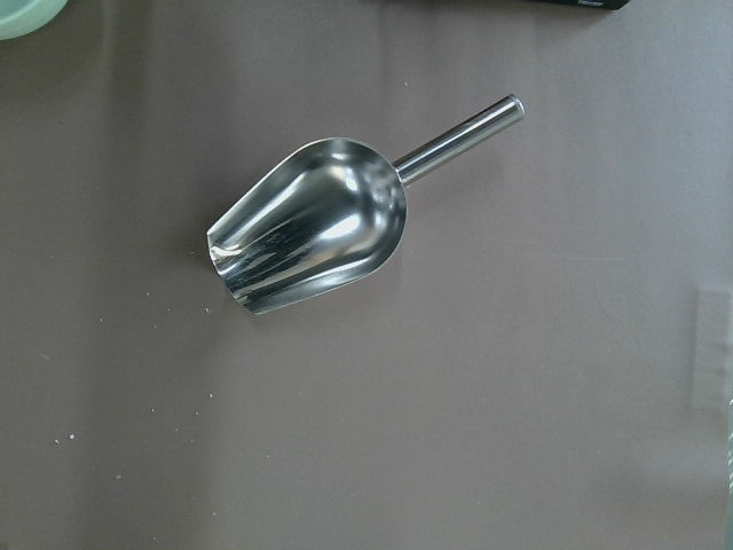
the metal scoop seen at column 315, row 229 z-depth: 36.6 cm
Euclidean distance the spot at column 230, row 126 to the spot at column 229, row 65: 4.5 cm
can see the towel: no
